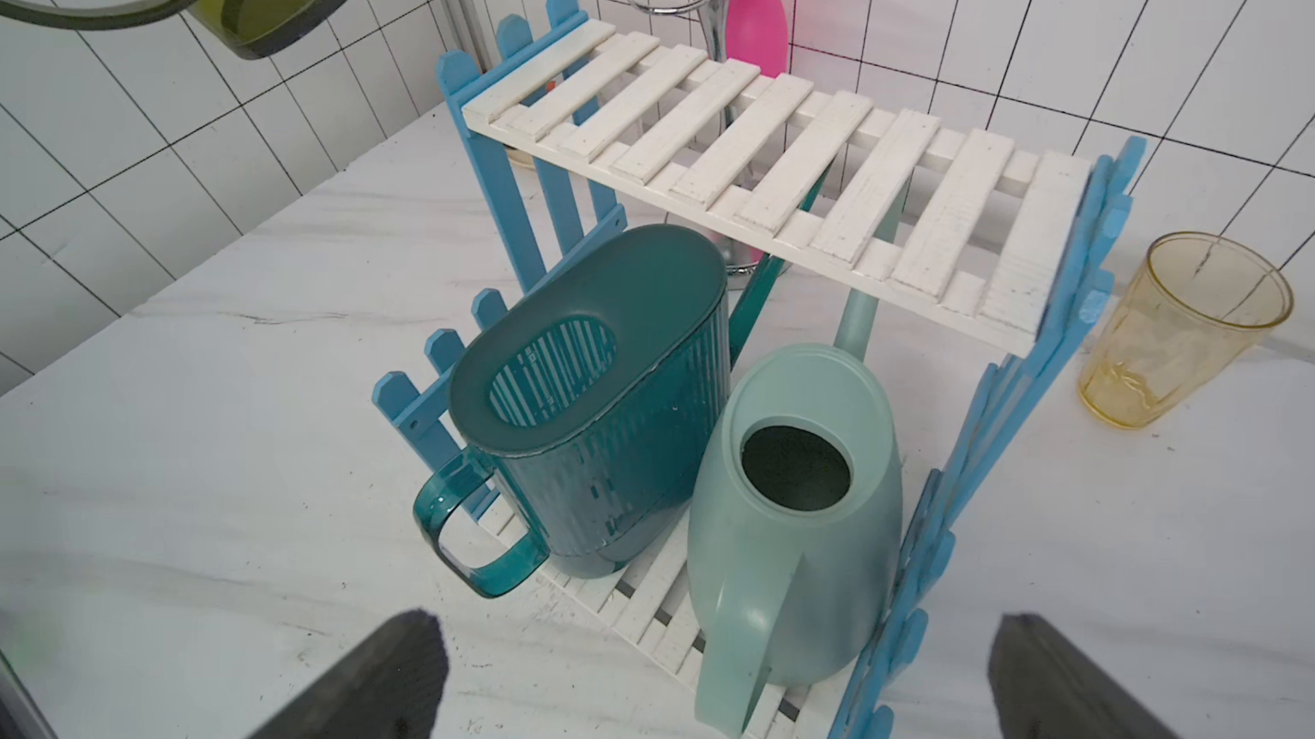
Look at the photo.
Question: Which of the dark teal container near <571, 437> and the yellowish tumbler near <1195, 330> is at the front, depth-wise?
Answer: That's the dark teal container.

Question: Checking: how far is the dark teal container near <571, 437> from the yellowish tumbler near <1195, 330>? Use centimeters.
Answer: roughly 40.0 cm

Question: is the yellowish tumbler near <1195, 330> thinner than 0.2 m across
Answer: yes

